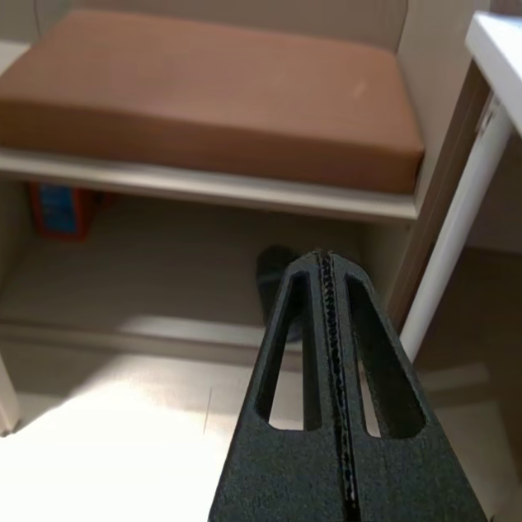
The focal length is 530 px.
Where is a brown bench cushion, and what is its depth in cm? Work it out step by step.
Pixel: (146, 89)
Endpoints: (4, 73), (414, 120)
Size in the image = √((414 − 4)² + (120 − 73)²) = 413 px
Physical size ≈ 64.7 cm
Depth = focal length × physical size ÷ size in the image = 530 × 64.7 ÷ 413 = 83.0 cm
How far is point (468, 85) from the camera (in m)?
0.666
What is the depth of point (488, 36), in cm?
56.5
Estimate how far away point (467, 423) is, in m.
1.028
